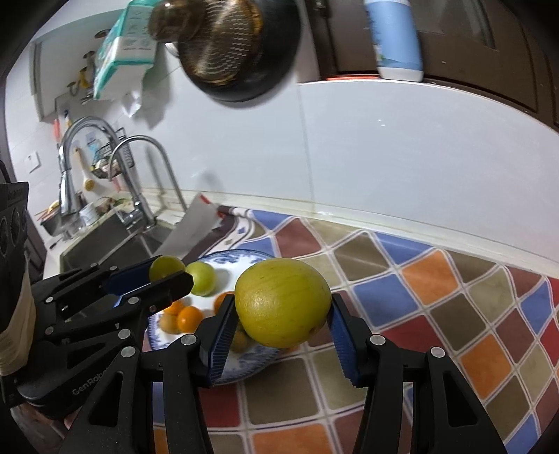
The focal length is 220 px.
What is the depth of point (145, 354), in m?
0.07
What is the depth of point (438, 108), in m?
0.16
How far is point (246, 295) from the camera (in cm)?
10.1
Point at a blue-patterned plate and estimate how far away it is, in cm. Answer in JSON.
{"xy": [230, 264], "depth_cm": 33.4}
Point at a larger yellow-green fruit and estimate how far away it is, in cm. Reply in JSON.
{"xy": [282, 297], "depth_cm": 9.4}
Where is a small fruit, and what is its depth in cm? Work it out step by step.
Position in the image: (202, 273)
Endpoints: (198, 261), (206, 295)
Apparent span = √((206 - 198)² + (295 - 261)²) = 35 px
Actual span ≈ 4.8 cm
Depth = focal length · actual span / apparent span = 220 · 4.8 / 35 = 30.2 cm
